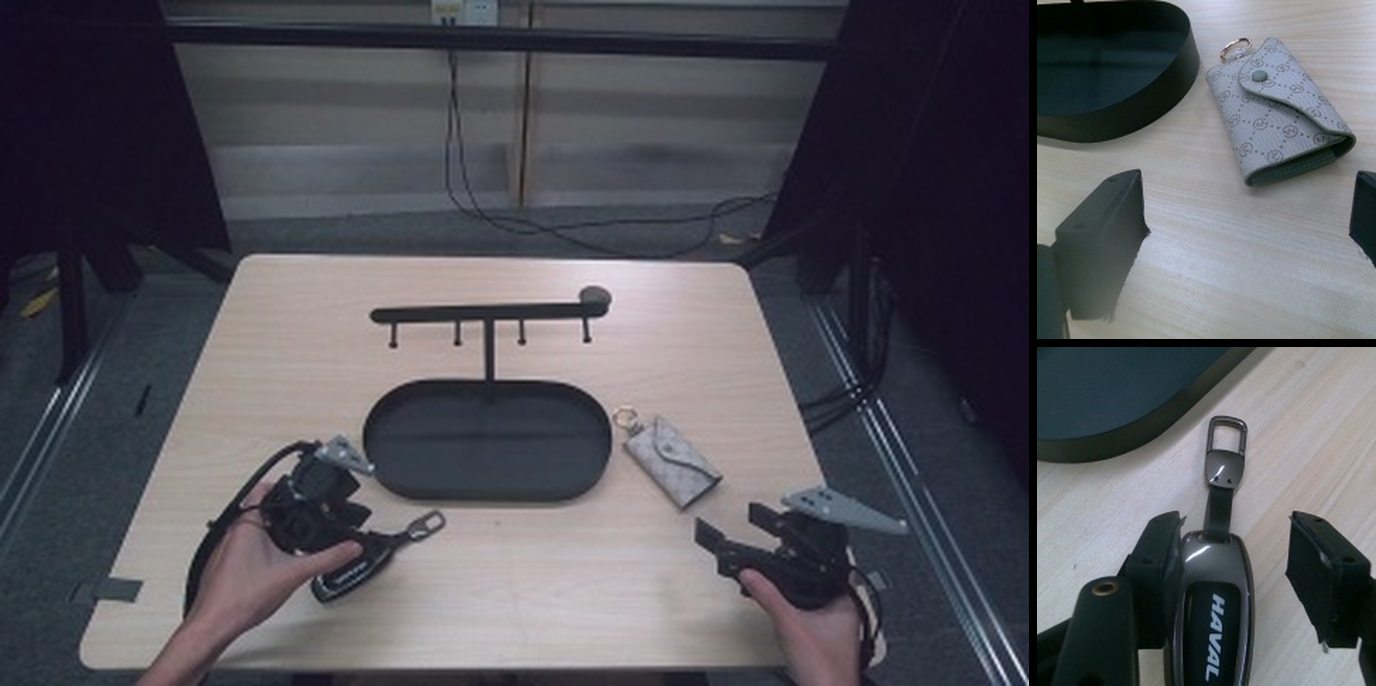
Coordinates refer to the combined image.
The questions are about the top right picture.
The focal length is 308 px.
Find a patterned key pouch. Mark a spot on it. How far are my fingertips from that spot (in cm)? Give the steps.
Where the fingertips would meet: pixel (1244, 187), depth ≈ 11.2 cm
Patterned key pouch: pixel (1279, 120), depth ≈ 17.9 cm
Forward = object depth - fingertip depth = 17.9 - 11.2 = 6.7 cm
Right of the fingertips ≈ 2.6 cm
Down from the fingertips ≈ -3.5 cm
Straight-line distance = √(forward² + right² + down²) = √(6.7² + 2.6² + (-3.5)²) = 8.0 cm
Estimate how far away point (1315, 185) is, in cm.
17.5
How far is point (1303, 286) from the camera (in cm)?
14.5
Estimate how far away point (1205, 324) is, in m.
0.144
